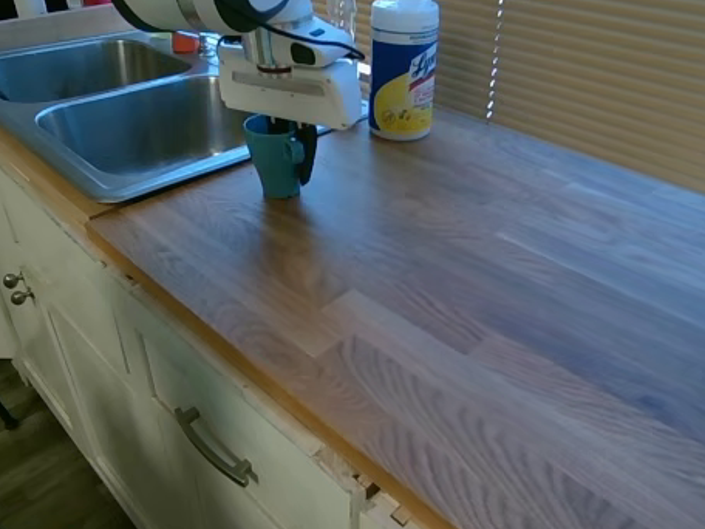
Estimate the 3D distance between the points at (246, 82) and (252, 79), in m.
0.010
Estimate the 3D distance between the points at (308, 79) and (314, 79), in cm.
1.0
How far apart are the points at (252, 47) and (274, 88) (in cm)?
6.4
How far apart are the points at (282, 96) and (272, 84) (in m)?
0.019
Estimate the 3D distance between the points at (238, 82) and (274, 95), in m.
0.057
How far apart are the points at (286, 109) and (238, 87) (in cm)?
7.6
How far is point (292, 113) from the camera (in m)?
0.742
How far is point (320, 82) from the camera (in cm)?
69.7
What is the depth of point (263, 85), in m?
0.746
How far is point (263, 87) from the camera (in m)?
0.747
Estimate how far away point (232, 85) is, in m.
0.775
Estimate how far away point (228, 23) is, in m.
0.584
